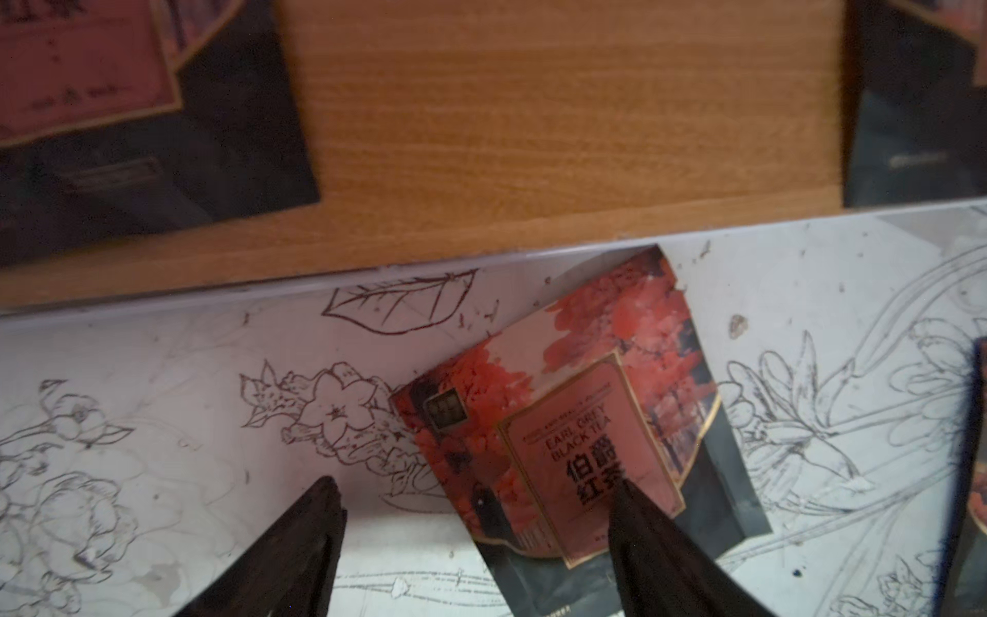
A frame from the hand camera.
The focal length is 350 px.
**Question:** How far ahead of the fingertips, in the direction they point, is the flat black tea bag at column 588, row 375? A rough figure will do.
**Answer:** 1 centimetre ahead.

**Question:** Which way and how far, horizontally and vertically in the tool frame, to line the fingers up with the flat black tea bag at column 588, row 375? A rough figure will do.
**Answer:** To center the flat black tea bag at column 588, row 375 on the tool axis, the gripper moves 3 centimetres to the right and 3 centimetres up.

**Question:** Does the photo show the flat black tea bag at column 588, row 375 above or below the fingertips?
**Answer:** The flat black tea bag at column 588, row 375 appears above the fingertips in the photo.

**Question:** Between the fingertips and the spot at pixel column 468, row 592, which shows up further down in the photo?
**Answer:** In the photo, the spot at pixel column 468, row 592 appears further down.

